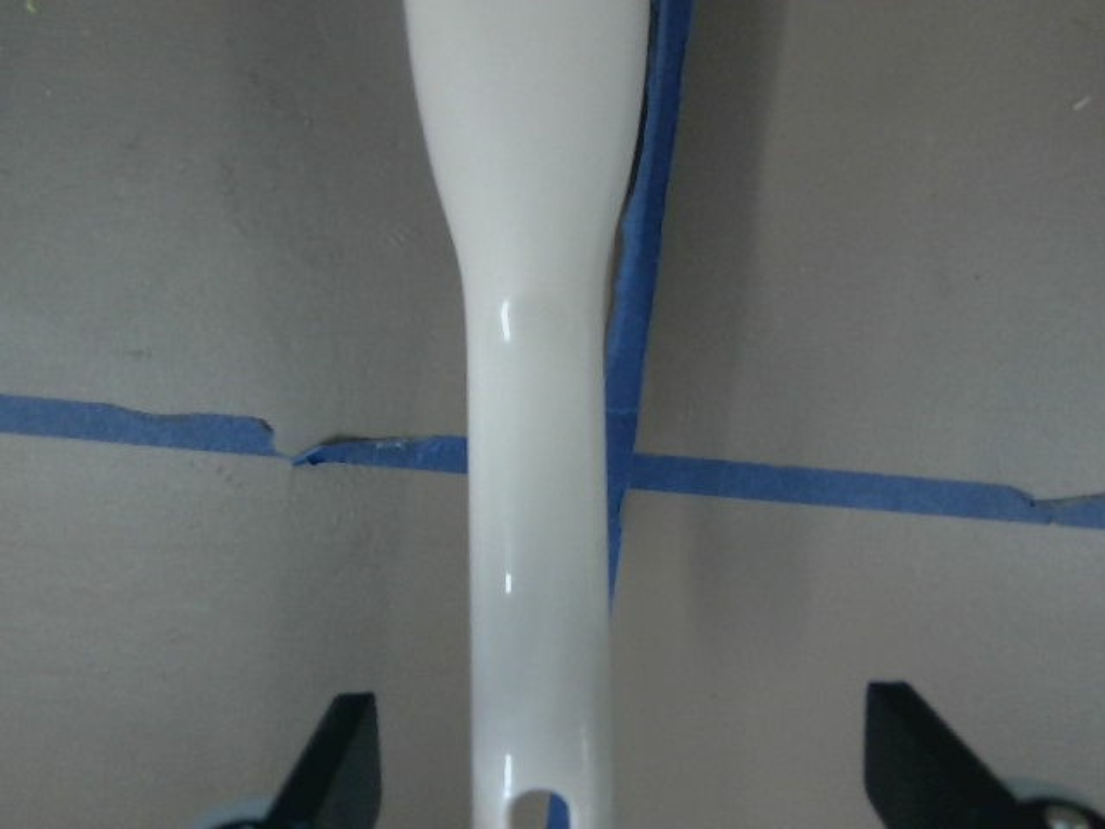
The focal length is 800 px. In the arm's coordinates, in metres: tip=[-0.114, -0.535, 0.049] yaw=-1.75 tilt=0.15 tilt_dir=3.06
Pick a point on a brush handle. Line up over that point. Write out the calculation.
Brush handle: pixel (527, 87)
Going straight down, the gripper lands at: (615, 705)
Offset right in the picture ≈ -0.014 m
Offset up in the picture ≈ 0.114 m
Picture right, in the arm's axes = (cos(yaw), sin(yaw)) = (cos(-1.75), sin(-1.75)) = (-0.178, -0.984)
Picture up, in the arm's axes = (-sin(yaw), cos(yaw)) = (0.984, -0.178)
Move = offset right × picture right + offset up × picture up = -0.014 × (-0.178, -0.984) + 0.114 × (0.984, -0.178) = (0.115, -0.007) m
Target = tip + move = (-0.114, -0.535) + (0.115, -0.007) = (0.001, -0.542) m
Distance to move = √(0.115² + (-0.007)²) = 0.115 m
Lined up before moving (within 0.02 m)? 0.115 ≥ 0.02, so no
